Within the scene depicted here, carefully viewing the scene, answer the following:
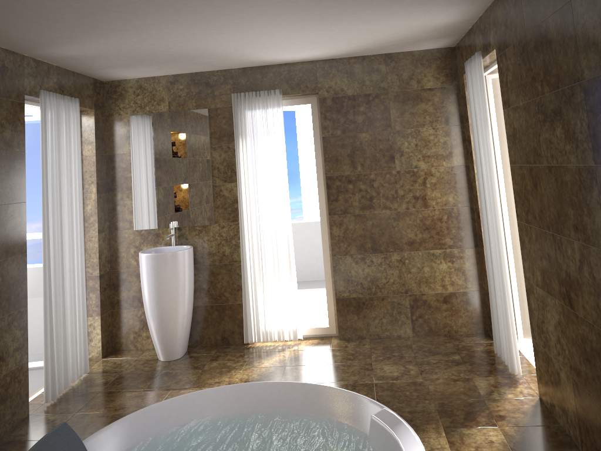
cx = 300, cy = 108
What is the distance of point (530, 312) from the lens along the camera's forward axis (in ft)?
10.3

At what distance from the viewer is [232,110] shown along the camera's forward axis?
475 cm

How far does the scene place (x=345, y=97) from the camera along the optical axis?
4656mm

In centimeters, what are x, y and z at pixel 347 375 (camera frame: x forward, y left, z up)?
(368, -34, -193)

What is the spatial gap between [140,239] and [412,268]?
2485mm

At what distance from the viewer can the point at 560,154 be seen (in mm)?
2473

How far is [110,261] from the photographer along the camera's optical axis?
15.5ft

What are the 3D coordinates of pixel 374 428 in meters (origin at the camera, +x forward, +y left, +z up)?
(2.61, -0.38, -1.64)

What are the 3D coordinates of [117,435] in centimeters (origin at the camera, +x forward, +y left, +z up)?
(275, 99, -177)

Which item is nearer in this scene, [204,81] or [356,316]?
[356,316]

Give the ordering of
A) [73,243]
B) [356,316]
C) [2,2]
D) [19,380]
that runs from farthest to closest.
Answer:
1. [356,316]
2. [73,243]
3. [19,380]
4. [2,2]

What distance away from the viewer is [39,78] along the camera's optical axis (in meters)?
3.90

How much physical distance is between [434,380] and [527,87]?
2114 millimetres

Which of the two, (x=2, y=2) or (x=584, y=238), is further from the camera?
(x=2, y=2)

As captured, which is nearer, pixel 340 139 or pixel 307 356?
pixel 307 356

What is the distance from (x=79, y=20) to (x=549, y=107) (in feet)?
8.83

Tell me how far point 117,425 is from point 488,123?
117 inches

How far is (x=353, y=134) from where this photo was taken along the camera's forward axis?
182 inches

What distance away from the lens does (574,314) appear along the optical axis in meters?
2.48

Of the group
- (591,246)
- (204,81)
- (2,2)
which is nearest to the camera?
(591,246)

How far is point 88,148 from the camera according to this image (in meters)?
4.66

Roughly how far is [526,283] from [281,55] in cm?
254

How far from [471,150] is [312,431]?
251 cm
